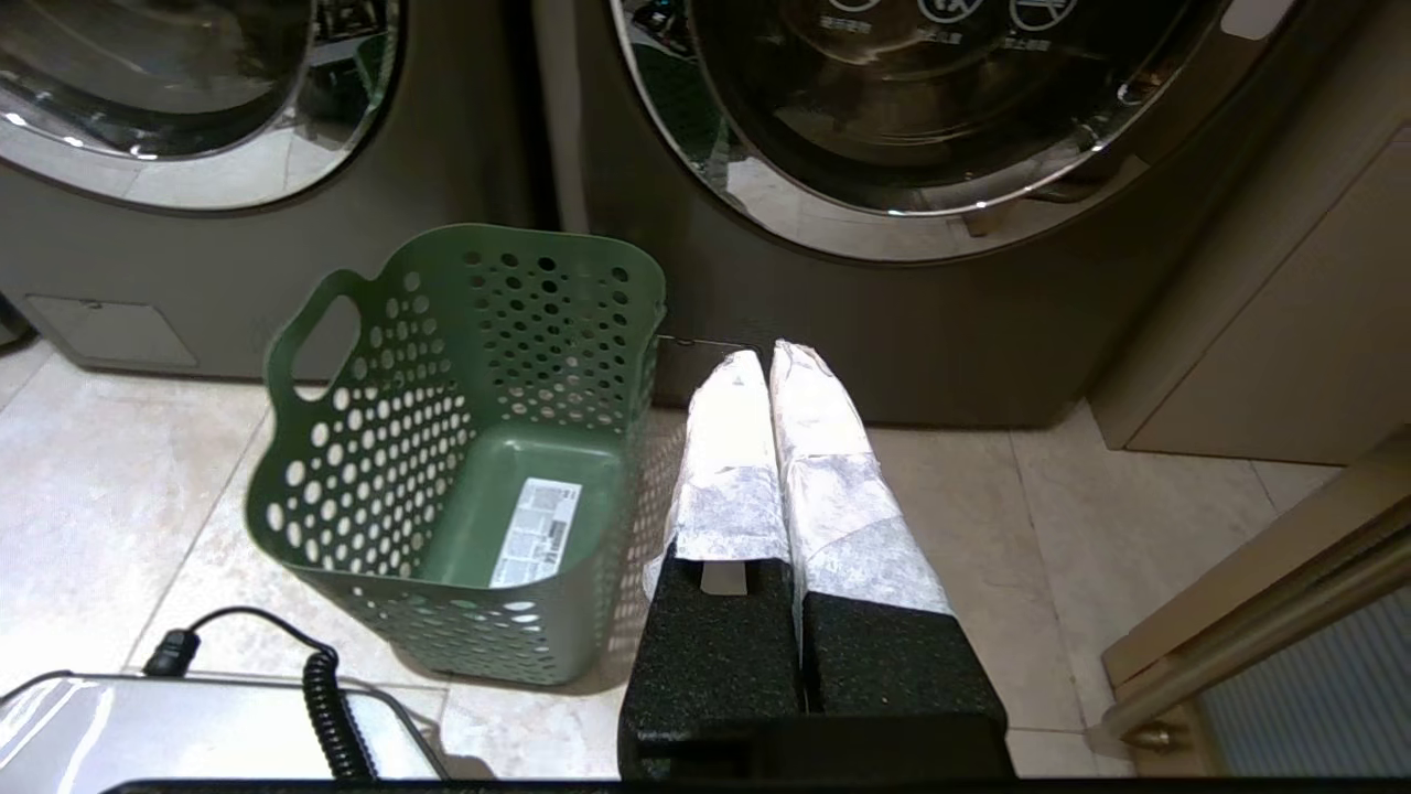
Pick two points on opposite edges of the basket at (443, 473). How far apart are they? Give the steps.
True size ≈ 42.2 cm
Edge pixels: (415, 659), (482, 225)
Size in the image = √((482 - 415)² + (659 - 225)²) = 439 px
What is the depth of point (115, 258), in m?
0.794
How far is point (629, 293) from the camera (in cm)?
74.9
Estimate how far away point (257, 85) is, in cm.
64.7
